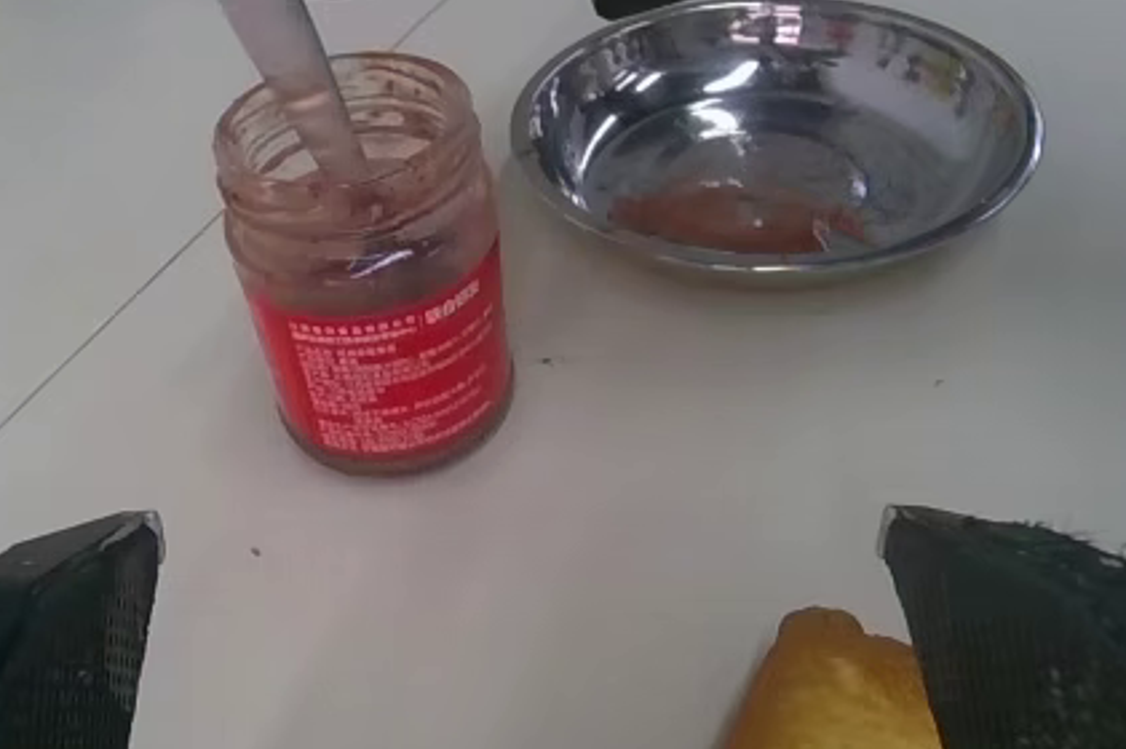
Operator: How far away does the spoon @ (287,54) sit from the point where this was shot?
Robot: About 19.3 centimetres.
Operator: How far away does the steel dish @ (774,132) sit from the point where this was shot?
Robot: About 32.3 centimetres.
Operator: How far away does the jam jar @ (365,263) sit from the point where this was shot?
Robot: About 20.5 centimetres.
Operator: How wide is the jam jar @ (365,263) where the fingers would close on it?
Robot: I'd say 5.4 centimetres.
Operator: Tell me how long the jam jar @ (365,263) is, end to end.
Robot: Approximately 9.1 centimetres.
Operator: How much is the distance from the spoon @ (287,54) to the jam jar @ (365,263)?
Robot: roughly 4.1 centimetres
